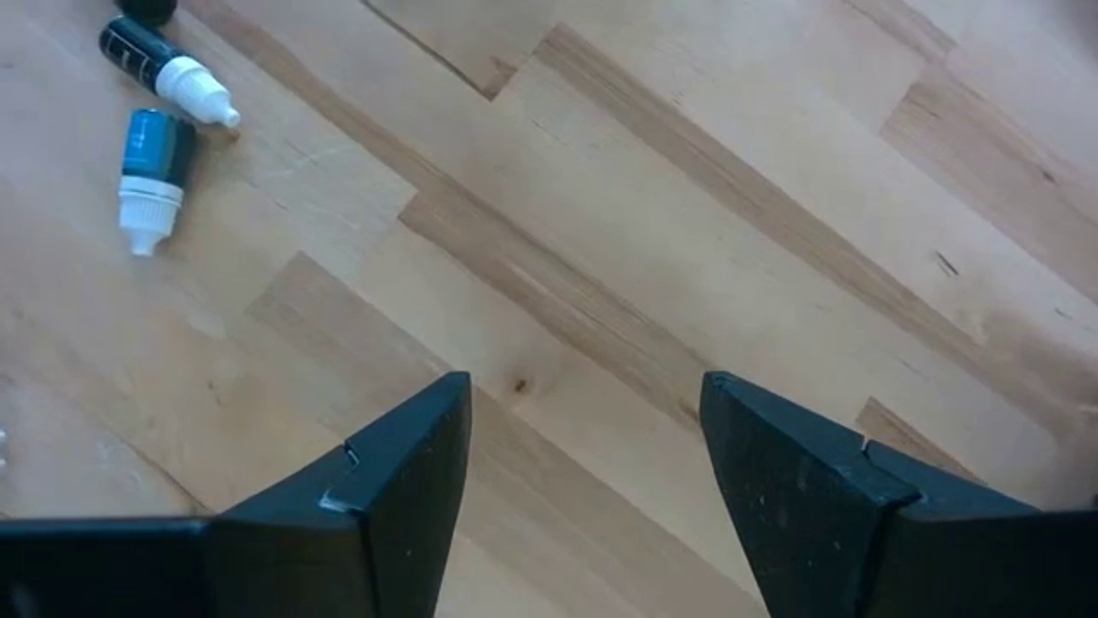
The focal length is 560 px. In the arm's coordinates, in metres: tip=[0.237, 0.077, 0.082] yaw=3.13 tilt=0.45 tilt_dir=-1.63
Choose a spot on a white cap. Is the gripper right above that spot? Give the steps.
White cap: at (150, 198)
Where the gripper would land: (570, 382)
Gap right in the picture ≈ -0.142 m
Gap up in the picture ≈ 0.060 m
Picture right, in the arm's axes = (cos(yaw), sin(yaw)) = (cos(3.13), sin(3.13)) = (-1.000, 0.012)
Picture up, in the arm's axes = (-sin(yaw), cos(yaw)) = (-0.012, -1.000)
Move = gap right × picture right + gap up × picture up = -0.142 × (-1.000, 0.012) + 0.060 × (-0.012, -1.000) = (0.141, -0.062) m
Goal = tip + move = (0.237, 0.077) + (0.141, -0.062) = (0.378, 0.015) m
Distance to move = √(0.141² + (-0.062)²) = 0.154 m
Lined up (within 0.02 m)? 0.154 ≥ 0.02, so no
